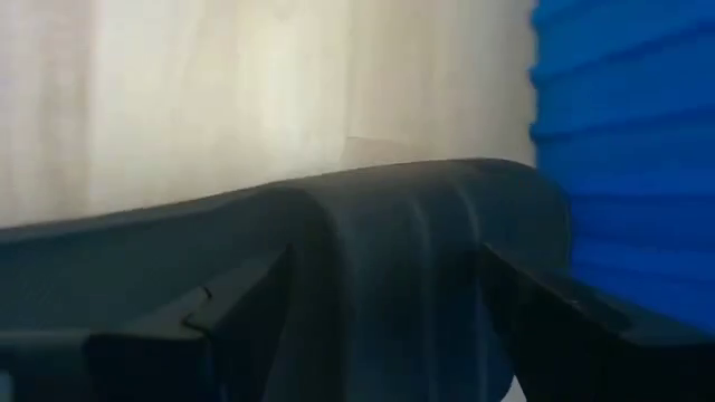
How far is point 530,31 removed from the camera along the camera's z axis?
0.209 metres

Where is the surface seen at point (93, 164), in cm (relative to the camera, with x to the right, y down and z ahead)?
(-9.3, -1.2, 12.7)

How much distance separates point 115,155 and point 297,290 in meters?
0.085

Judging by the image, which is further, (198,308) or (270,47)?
(270,47)

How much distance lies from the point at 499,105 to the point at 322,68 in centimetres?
10.3

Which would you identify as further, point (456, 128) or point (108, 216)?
point (456, 128)

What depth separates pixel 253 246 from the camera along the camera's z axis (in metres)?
0.125

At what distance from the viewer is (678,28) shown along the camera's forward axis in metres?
0.144

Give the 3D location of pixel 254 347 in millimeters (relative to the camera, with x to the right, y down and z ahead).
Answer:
(-20, 30, 72)

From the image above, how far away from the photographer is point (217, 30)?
14.2 cm

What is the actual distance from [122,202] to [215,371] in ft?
0.332

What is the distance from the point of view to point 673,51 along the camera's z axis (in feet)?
0.478

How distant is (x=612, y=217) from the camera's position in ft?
0.551

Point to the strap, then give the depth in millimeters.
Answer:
(425,212), 109 millimeters

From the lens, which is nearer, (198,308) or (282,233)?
(198,308)

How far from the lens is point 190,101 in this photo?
13.9cm

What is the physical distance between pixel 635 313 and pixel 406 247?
5.3cm

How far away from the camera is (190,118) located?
0.455 feet
